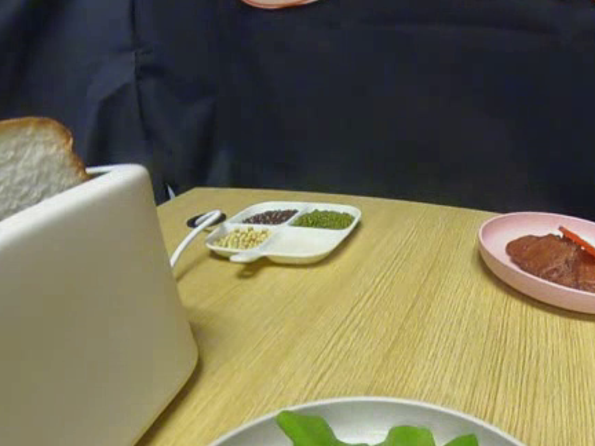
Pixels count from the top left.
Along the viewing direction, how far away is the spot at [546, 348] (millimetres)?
Somewhere near 295 mm.
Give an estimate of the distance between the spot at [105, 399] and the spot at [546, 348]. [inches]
roughly 12.2 in
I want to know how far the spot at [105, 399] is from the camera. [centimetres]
Estimated at 21.5 cm.
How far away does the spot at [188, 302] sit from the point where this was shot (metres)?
0.420 m from the camera.
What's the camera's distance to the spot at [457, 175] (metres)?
Looks like 0.712 m.
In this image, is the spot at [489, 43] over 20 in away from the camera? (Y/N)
Y
